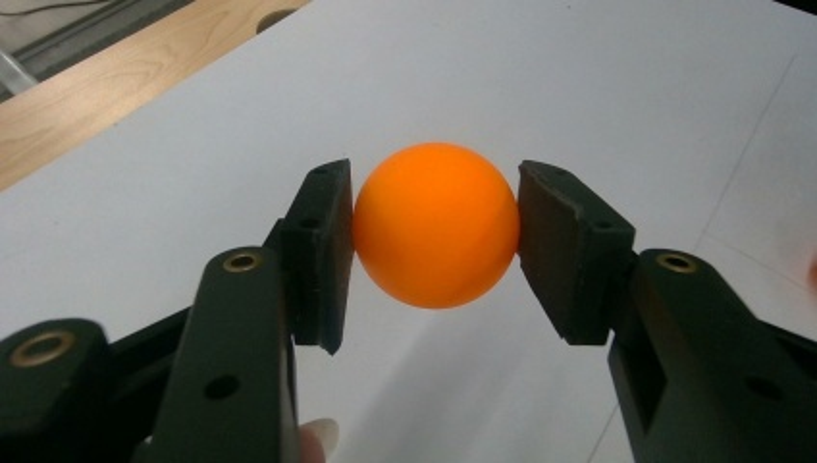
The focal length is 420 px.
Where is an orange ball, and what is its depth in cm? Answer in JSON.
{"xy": [434, 222], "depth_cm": 9.3}
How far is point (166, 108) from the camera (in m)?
0.250
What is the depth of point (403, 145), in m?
0.241
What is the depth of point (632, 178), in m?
0.235
